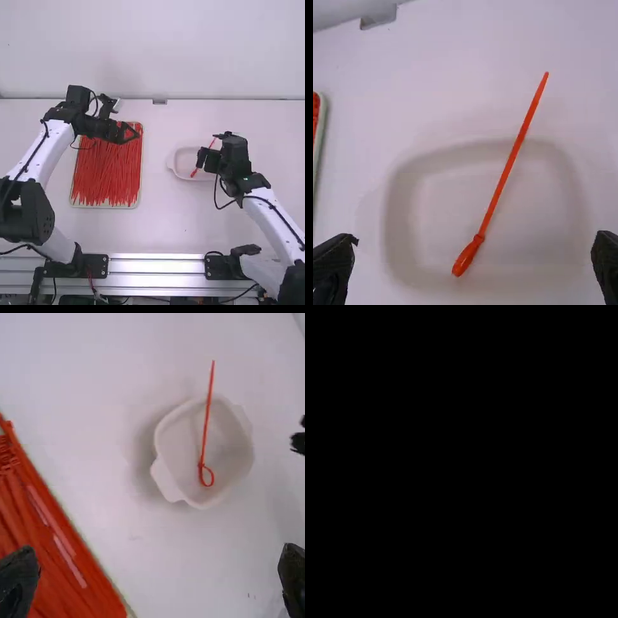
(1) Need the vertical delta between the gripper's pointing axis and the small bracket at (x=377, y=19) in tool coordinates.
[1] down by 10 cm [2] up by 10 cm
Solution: 2
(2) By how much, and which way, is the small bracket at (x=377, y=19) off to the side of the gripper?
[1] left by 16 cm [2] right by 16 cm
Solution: 1
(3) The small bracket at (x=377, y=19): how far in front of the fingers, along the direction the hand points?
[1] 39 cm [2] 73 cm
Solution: 1
